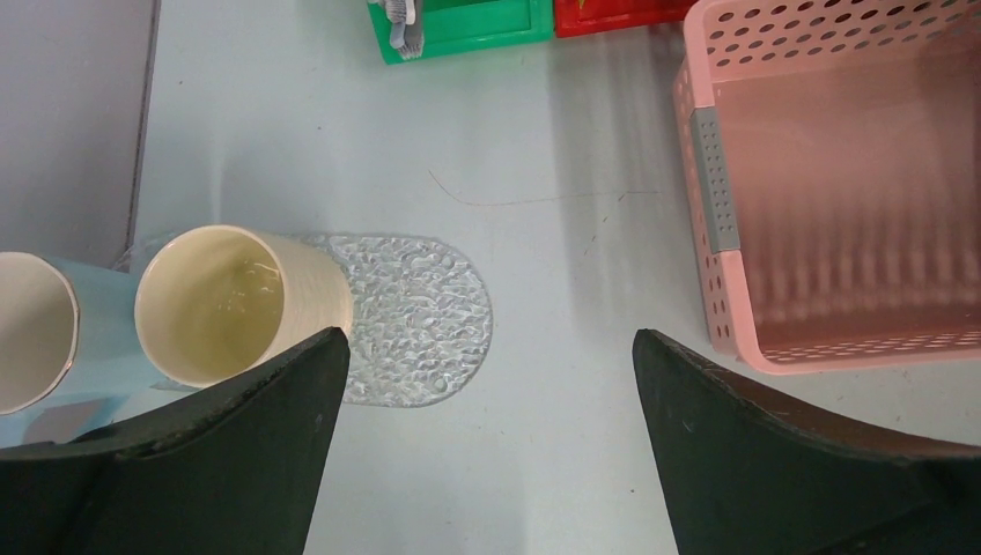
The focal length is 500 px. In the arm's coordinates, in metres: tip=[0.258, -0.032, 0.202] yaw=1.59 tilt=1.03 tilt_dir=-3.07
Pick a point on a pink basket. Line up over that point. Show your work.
Pink basket: pixel (828, 86)
Spot straight below the gripper: (519, 351)
Offset right in the image: about 0.219 m
Offset up in the image: about 0.181 m
Image right, in the arm's axes = (cos(yaw), sin(yaw)) = (cos(1.59), sin(1.59)) = (-0.019, 1.000)
Image up, in the arm's axes = (-sin(yaw), cos(yaw)) = (-1.000, -0.019)
Move = offset right * image right + offset up * image up = 0.219 * (-0.019, 1.000) + 0.181 * (-1.000, -0.019) = (-0.185, 0.216) m
Goal = tip + move = (0.258, -0.032) + (-0.185, 0.216) = (0.073, 0.184) m
Length of the move = sqrt((-0.185)^2 + 0.216^2) = 0.284 m
Lined up already (within 0.02 m)? 0.284 >= 0.02, so no
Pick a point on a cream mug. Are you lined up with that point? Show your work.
Cream mug: pixel (243, 289)
Spot straight below the gripper: (519, 351)
Offset right in the image: about -0.196 m
Offset up in the image: about 0.045 m
Image right, in the arm's axes = (cos(yaw), sin(yaw)) = (cos(1.59), sin(1.59)) = (-0.019, 1.000)
Image up, in the arm's axes = (-sin(yaw), cos(yaw)) = (-1.000, -0.019)
Move = offset right * image right + offset up * image up = -0.196 * (-0.019, 1.000) + 0.045 * (-1.000, -0.019) = (-0.041, -0.197) m
Goal = tip + move = (0.258, -0.032) + (-0.041, -0.197) = (0.217, -0.229) m
Length of the move = sqrt((-0.041)^2 + (-0.197)^2) = 0.201 m
Lined up (within 0.02 m)? 0.201 >= 0.02, so no
